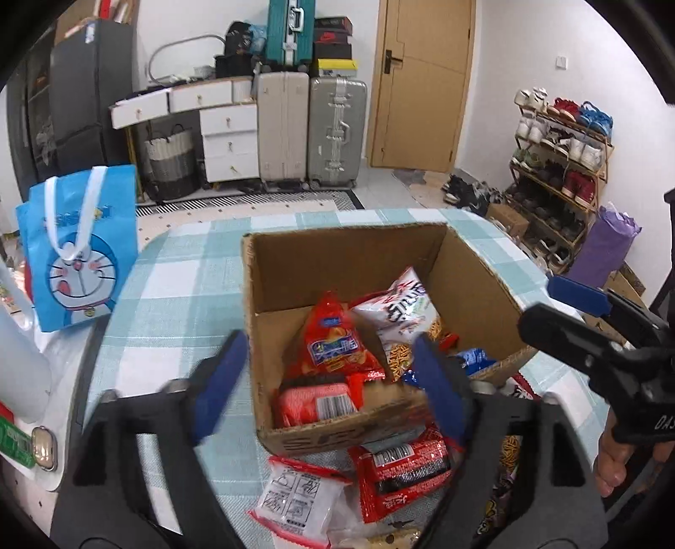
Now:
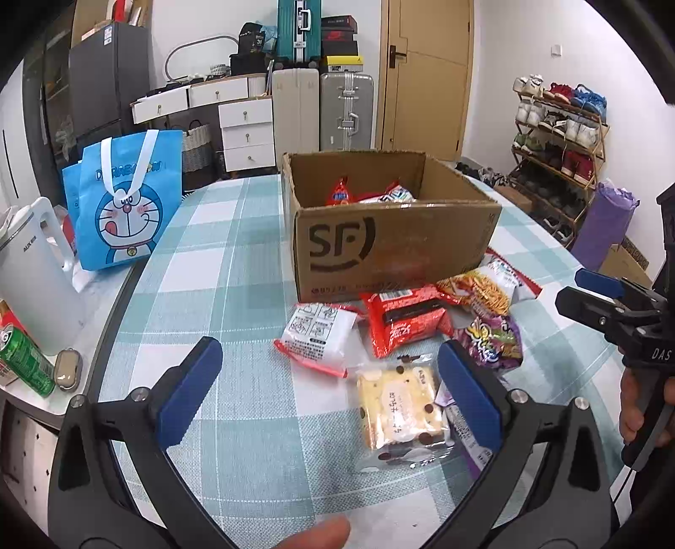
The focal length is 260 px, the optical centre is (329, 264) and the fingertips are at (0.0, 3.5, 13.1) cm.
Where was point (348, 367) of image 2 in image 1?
[333, 533]
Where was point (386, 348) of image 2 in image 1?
[377, 513]
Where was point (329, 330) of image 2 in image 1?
[309, 510]
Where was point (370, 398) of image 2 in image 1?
out of view
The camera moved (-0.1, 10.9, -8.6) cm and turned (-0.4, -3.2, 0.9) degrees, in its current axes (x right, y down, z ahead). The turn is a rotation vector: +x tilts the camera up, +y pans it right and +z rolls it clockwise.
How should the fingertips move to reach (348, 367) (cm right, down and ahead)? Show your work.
Same point in image 1: (333, 533)
Lens distortion: too large to triangulate
Estimated depth ≈ 19.4 cm
Right of the camera ≈ 1.5 cm
Down from the camera ≈ 8.2 cm
From the fingertips = (right, down, depth) - fingertips = (1.5, 8.2, 19.4) - (0.0, 3.5, 13.1) = (1.5, 4.7, 6.3) cm
If I closed now, would that point be between the fingertips? no
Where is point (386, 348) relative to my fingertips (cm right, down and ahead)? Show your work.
Same point in image 1: (377, 513)
Lens distortion: too large to triangulate
Estimated depth ≈ 19.8 cm
Right of the camera ≈ 4.6 cm
Down from the camera ≈ 6.7 cm
From the fingertips = (right, down, depth) - fingertips = (4.6, 6.7, 19.8) - (0.0, 3.5, 13.1) = (4.6, 3.2, 6.7) cm
If I closed now, would that point be between the fingertips? no
